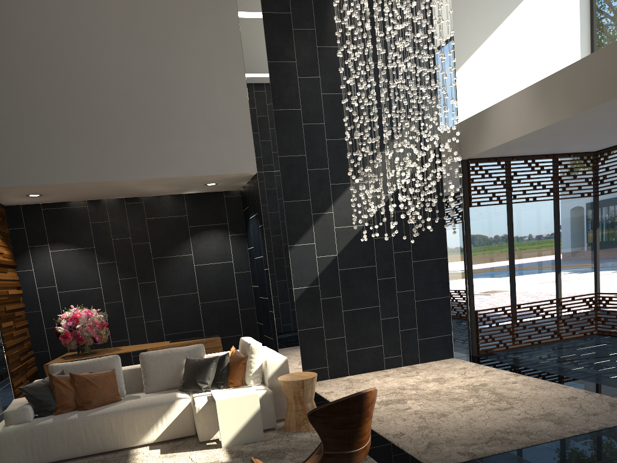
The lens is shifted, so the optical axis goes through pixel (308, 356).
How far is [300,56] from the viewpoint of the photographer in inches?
256

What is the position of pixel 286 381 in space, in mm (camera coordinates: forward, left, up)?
(4978, 211, -244)

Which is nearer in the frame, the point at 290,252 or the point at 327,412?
the point at 327,412

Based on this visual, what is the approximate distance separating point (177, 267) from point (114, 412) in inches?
128

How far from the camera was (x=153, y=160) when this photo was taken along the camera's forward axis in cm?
618

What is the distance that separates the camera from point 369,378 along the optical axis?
695 centimetres

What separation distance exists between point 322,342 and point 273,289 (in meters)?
1.00

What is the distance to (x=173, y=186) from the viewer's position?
688 centimetres

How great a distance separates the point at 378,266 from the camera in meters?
7.17

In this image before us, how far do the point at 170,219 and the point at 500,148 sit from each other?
4.62 m

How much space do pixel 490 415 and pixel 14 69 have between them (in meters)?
6.18

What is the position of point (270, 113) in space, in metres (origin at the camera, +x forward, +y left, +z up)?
(6.49, 0.48, 3.04)

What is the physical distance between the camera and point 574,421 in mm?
4503

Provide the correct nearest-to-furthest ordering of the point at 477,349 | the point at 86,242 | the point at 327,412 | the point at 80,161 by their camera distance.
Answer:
1. the point at 327,412
2. the point at 80,161
3. the point at 86,242
4. the point at 477,349

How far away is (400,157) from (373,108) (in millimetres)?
1412

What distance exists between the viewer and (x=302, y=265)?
6.87 m

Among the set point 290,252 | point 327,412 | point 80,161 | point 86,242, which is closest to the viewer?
point 327,412

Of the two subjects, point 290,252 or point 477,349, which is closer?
point 290,252

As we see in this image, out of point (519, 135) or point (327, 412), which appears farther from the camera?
point (519, 135)

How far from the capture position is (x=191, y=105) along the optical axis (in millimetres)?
6214

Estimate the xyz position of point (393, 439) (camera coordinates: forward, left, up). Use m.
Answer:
(4.54, -0.74, -0.73)

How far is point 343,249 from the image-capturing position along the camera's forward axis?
23.0 ft

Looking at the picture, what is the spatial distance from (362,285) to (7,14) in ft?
16.6
